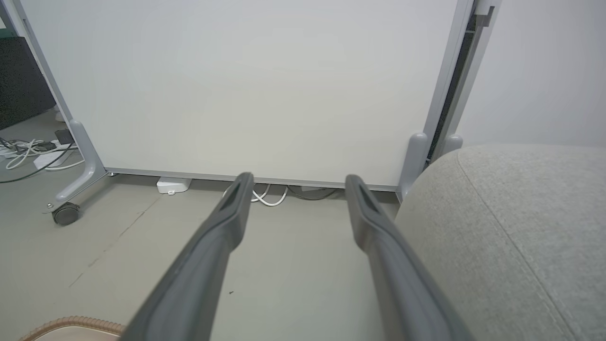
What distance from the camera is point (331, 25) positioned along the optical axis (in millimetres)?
454

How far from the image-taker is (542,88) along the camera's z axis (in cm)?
45.9

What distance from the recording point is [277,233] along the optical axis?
0.612 meters

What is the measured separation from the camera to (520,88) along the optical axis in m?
0.467

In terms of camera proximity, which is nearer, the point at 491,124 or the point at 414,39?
the point at 414,39

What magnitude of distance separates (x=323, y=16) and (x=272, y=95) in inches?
7.65

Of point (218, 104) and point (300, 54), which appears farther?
point (218, 104)

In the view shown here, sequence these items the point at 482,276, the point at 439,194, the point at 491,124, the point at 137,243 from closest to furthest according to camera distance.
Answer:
the point at 482,276
the point at 439,194
the point at 491,124
the point at 137,243

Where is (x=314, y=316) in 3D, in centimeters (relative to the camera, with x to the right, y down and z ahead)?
(2.7, 28.2, 43.9)

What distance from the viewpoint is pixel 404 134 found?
22.10 inches

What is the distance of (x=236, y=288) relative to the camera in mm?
486

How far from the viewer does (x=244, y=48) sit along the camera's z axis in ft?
1.629

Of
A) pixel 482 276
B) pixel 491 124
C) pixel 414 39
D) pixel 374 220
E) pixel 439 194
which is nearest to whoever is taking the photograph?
pixel 374 220

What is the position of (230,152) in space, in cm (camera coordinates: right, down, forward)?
(-19.7, -4.8, 64.9)

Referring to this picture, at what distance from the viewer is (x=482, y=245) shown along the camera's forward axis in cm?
18.5

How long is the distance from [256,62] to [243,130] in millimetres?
177

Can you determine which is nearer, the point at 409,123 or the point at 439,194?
the point at 439,194

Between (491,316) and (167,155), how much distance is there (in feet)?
2.495

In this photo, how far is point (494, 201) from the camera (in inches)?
8.08

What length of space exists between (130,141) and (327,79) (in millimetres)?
593

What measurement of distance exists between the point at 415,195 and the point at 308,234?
34.4 cm

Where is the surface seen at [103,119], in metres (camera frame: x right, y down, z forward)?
(-0.558, -0.143, 0.641)

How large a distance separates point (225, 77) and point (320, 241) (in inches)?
18.02
